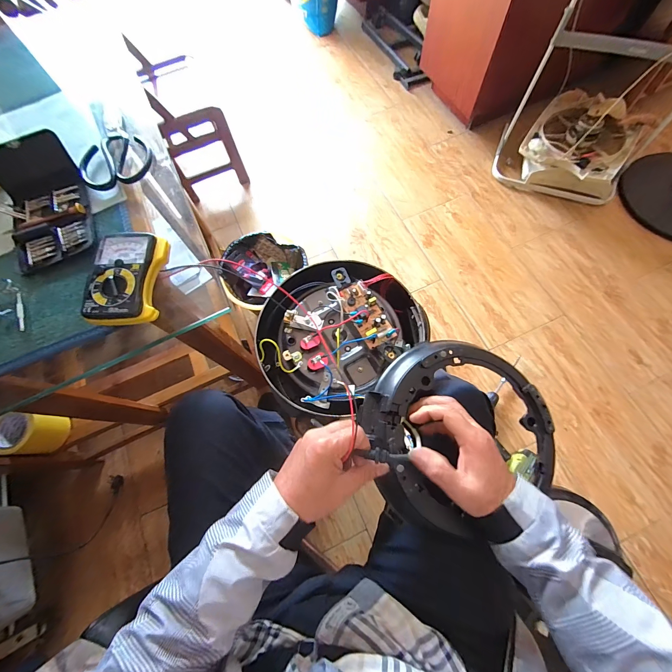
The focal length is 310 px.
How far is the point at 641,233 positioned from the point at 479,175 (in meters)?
0.642

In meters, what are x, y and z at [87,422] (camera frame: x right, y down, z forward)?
(-0.680, 0.237, 0.835)

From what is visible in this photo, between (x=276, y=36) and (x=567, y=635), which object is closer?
(x=567, y=635)

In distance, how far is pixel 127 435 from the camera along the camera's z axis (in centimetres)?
94.7

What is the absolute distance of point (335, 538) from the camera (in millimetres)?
855

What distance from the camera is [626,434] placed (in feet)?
3.016

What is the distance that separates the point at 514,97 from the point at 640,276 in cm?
88.7

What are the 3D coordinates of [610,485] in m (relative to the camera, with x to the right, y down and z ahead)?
(0.795, 0.432, 0.884)

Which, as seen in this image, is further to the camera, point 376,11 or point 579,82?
point 376,11

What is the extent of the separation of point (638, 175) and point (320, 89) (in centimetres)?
142.9

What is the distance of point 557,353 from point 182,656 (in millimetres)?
1173

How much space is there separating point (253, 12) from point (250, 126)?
0.678 metres

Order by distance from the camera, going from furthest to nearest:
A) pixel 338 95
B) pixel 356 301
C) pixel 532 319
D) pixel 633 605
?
pixel 338 95 > pixel 532 319 > pixel 356 301 > pixel 633 605

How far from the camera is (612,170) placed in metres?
1.034

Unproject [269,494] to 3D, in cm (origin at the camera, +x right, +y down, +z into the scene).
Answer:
(-7.2, 17.0, 32.7)

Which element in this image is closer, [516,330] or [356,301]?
[356,301]

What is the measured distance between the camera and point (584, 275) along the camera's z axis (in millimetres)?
1100

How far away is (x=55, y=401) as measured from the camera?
1.858 ft

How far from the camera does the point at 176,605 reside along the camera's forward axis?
28.6 centimetres

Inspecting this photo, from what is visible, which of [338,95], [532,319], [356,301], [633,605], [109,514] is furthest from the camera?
[338,95]

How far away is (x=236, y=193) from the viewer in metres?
1.328

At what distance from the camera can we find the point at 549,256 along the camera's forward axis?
3.745 ft

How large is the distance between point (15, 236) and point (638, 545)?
1496 millimetres
